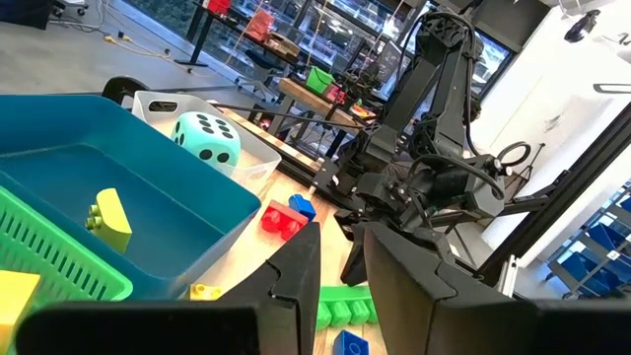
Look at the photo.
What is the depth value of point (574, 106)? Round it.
Approx. 3.7 metres
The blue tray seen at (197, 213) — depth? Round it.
Approx. 0.4 metres
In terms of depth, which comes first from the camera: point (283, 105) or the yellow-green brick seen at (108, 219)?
The yellow-green brick seen at (108, 219)
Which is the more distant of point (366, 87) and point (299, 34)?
Point (299, 34)
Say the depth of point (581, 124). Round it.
Approx. 3.6 metres
